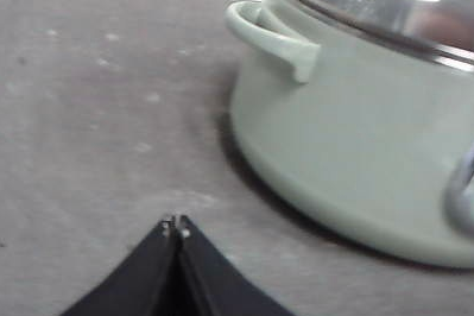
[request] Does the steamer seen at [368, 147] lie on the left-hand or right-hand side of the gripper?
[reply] Right for the steamer seen at [368, 147].
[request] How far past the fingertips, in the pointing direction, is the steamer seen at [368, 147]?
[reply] 16 cm more.
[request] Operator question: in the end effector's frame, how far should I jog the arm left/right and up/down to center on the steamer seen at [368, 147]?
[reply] Go 11 cm to the right and 4 cm down.
